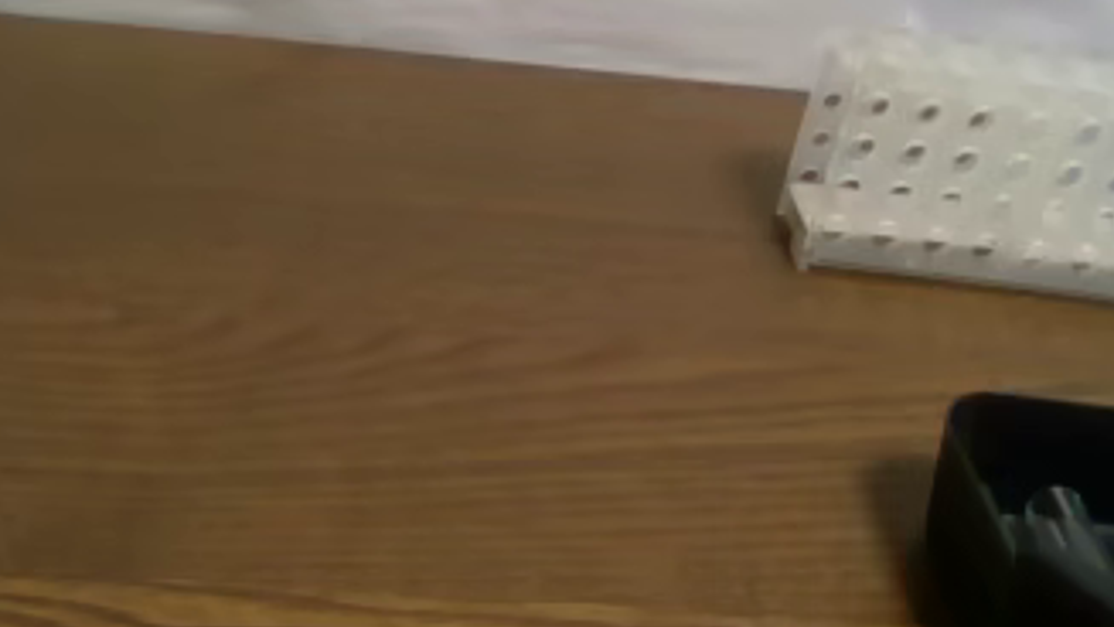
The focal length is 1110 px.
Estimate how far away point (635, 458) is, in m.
0.368
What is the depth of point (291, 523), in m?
0.329
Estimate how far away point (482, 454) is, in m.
0.362
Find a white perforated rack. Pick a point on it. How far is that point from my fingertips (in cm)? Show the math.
Where the fingertips would meet: pixel (450, 612), depth ≈ 9.7 cm
White perforated rack: pixel (1003, 168), depth ≈ 46.7 cm
Forward = object depth − fingertip depth = 46.7 − 9.7 = 37.0 cm
Right of the fingertips ≈ 23.5 cm
Down from the fingertips ≈ -5.1 cm
Distance = √(forward² + right² + down²) = √(37.0² + 23.5² + (-5.1)²) = 44.1 cm
